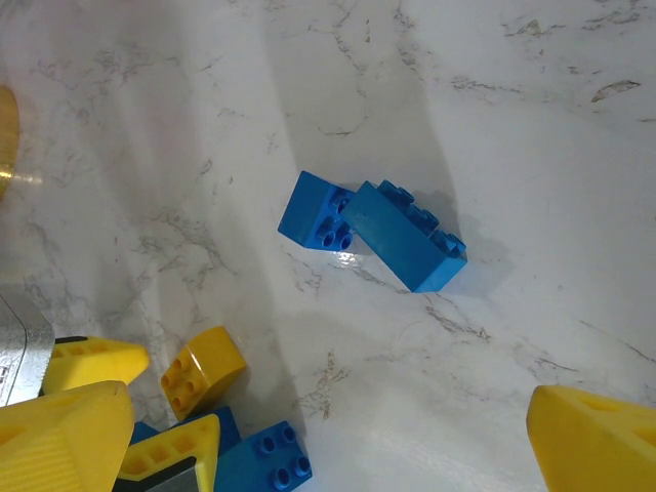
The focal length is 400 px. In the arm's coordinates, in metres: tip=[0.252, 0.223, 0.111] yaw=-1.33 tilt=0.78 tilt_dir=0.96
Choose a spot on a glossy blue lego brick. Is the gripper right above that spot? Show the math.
Glossy blue lego brick: at (402, 233)
Spot straight below the gripper: (455, 356)
Offset right in the image: about -0.009 m
Offset up in the image: about 0.051 m
Image right, in the arm's axes = (cos(yaw), sin(yaw)) = (cos(-1.33), sin(-1.33)) = (0.238, -0.971)
Image up, in the arm's axes = (-sin(yaw), cos(yaw)) = (0.971, 0.238)
Move = offset right * image right + offset up * image up = -0.009 * (0.238, -0.971) + 0.051 * (0.971, 0.238) = (0.047, 0.021) m
New position = tip + move = (0.252, 0.223) + (0.047, 0.021) = (0.299, 0.244) m
Distance to move = sqrt(0.047^2 + 0.021^2) = 0.051 m
Lined up (within 0.02 m)? 0.051 >= 0.02, so no
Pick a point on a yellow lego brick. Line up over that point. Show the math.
Yellow lego brick: at (210, 363)
Spot straight below the gripper: (455, 356)
Offset right in the image: about -0.139 m
Offset up in the image: about -0.012 m
Image right, in the arm's axes = (cos(yaw), sin(yaw)) = (cos(-1.33), sin(-1.33)) = (0.238, -0.971)
Image up, in the arm's axes = (-sin(yaw), cos(yaw)) = (0.971, 0.238)
Move = offset right * image right + offset up * image up = -0.139 * (0.238, -0.971) + (-0.012) * (0.971, 0.238) = (-0.045, 0.132) m
New position = tip + move = (0.252, 0.223) + (-0.045, 0.132) = (0.207, 0.355) m
Distance to move = sqrt((-0.045)^2 + 0.132^2) = 0.139 m
Lined up before moving (within 0.02 m)? 0.139 >= 0.02, so no
